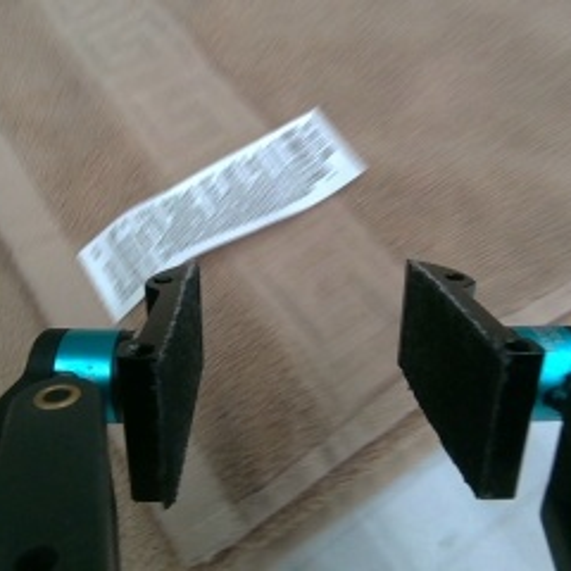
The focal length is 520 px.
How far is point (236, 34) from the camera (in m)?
0.223
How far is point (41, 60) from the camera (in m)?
0.223
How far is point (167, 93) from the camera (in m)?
0.208
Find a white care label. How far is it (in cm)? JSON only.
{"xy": [289, 170], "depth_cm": 18.5}
